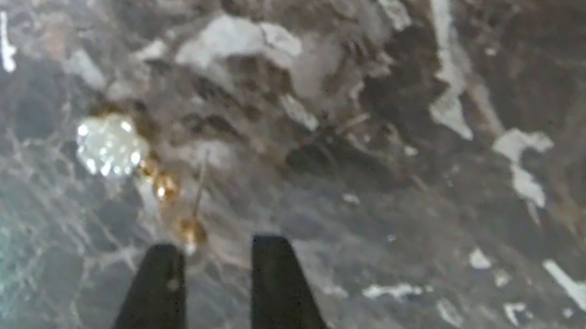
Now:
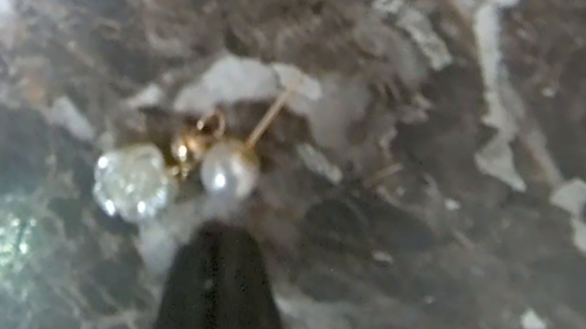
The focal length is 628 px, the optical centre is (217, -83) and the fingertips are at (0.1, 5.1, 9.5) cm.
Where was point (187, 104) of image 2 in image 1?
[187, 58]
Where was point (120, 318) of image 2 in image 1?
[119, 255]
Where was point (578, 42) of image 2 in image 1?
[515, 8]
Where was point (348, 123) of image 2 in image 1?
[323, 77]
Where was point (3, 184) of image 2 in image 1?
[22, 129]
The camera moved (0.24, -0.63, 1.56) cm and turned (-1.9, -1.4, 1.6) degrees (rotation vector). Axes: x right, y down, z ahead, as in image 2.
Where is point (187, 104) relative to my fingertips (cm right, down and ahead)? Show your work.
Match in image 1: (187, 58)
Lens distortion: small
With the camera's turn undone = (187, 58) rotated by (1.9, 1.4, -1.6) degrees = (206, 37)
Parallax in y = 37 − 104 = -67 px
Pixels from centre = 37 − (-83) = 120 px
Depth = (focal length × move down − pixels from centre × move ahead) / parallax = (628 × (-0.63) − 120 × 1.56) / (-67) = (-395.64 − 187.2) / (-67) = -582.84 / (-67) = 8.7 cm
Right of the camera ≈ -0.4 cm
Down from the camera ≈ 2.4 cm
Offset = (right, down, depth) − fingertips = (-0.4, 2.4, 8.7) − (0.1, 5.1, 9.5) = (-0.5, -2.7, -0.8) cm
Would the fingertips close on that exact spot? no
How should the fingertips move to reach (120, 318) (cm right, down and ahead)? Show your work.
Match in image 1: (119, 255)
Lens distortion: small
With the camera's turn undone = (119, 255) rotated by (1.9, 1.4, -1.6) degrees = (145, 230)
Parallax in y = 230 − 318 = -88 px
Pixels from centre = 230 − (-83) = 313 px
Depth = (focal length × move down − pixels from centre × move ahead) / parallax = (628 × (-0.63) − 313 × 1.56) / (-88) = (-395.64 − 488.28) / (-88) = -883.92 / (-88) = 10.0 cm
Right of the camera ≈ -1.6 cm
Down from the camera ≈ 6.0 cm
Offset = (right, down, depth) − fingertips = (-1.6, 6.0, 10.0) − (0.1, 5.1, 9.5) = (-1.7, 0.9, 0.5) cm
Would the fingertips close on that exact spot? maybe
